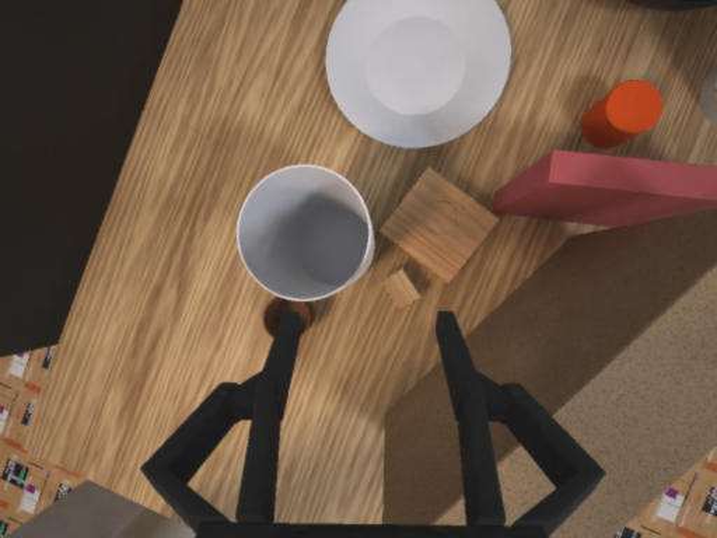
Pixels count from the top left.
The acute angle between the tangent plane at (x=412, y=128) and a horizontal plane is 24°.
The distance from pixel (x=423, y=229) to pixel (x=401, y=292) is 60 mm.
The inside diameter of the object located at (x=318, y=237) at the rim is 82 mm.
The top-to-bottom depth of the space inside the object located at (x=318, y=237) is 126 mm.
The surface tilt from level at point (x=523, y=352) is 90°.
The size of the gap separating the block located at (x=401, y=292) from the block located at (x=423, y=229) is 14 mm.
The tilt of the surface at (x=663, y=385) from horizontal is 0°.
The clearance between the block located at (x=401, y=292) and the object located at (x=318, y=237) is 17 mm.
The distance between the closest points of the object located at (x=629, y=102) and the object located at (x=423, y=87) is 79 mm.
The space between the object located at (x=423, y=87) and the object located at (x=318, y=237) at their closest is 65 mm.
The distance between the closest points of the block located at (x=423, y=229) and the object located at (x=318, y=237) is 6 mm.
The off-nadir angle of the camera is 5°.
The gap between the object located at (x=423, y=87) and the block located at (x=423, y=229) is 19 mm.
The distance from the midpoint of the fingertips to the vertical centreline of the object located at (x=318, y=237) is 64 mm.
